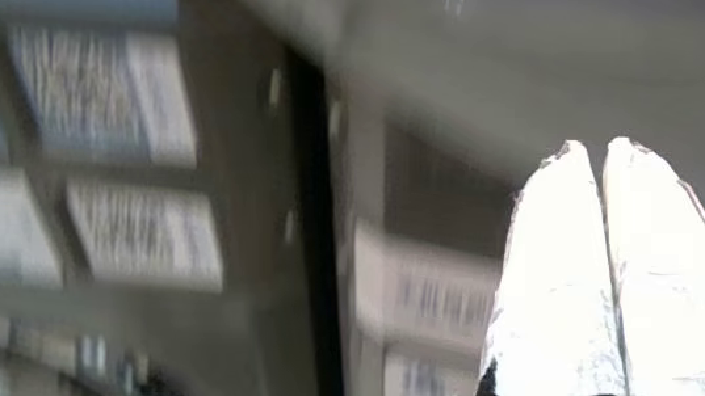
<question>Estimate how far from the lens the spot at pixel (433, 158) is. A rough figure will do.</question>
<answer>20 inches</answer>
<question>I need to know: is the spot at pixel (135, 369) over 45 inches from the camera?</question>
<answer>no</answer>
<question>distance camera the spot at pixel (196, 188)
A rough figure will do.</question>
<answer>24 inches</answer>
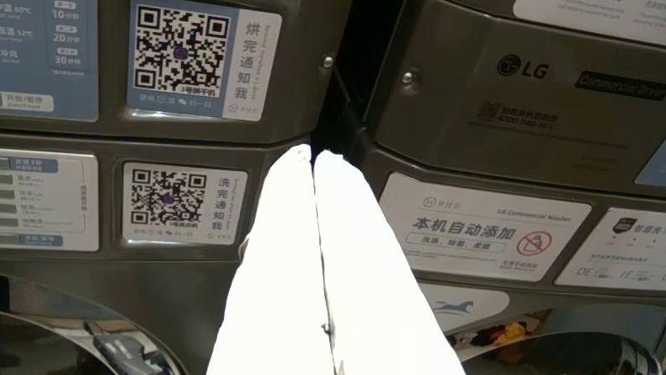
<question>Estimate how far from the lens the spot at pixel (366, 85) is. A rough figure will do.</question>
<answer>19 inches</answer>
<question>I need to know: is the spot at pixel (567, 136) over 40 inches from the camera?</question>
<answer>no</answer>
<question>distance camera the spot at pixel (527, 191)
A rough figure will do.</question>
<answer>20 inches</answer>
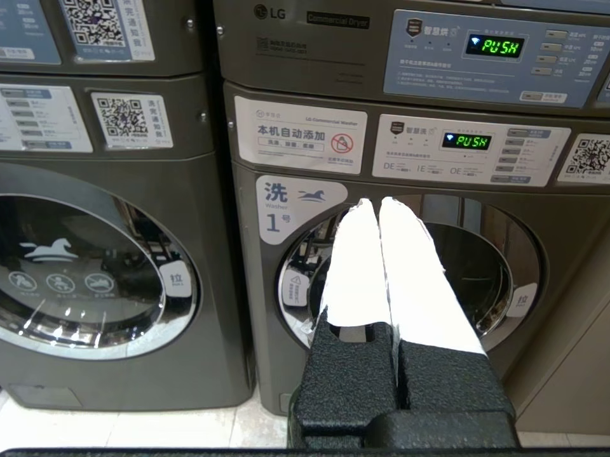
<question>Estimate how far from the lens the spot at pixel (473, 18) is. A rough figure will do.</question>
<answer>19 inches</answer>
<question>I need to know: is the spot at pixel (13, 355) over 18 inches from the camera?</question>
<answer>yes</answer>
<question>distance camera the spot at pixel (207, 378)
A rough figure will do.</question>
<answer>43 inches</answer>
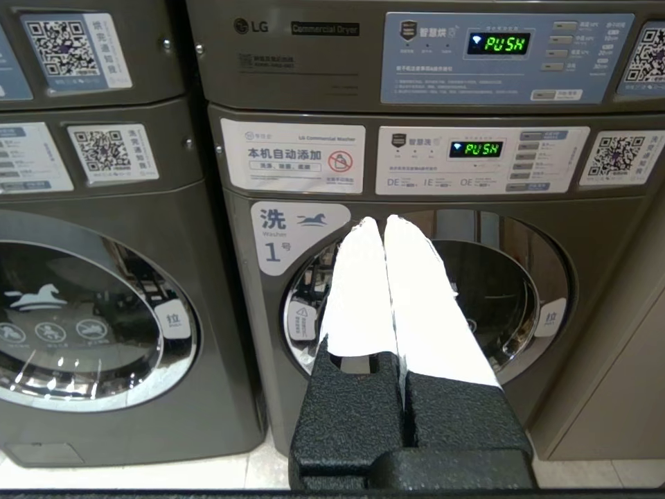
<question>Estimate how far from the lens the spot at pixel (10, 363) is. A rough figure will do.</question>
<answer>36 inches</answer>
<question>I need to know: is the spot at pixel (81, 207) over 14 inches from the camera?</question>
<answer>yes</answer>
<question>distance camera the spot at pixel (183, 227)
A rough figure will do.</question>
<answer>28 inches</answer>
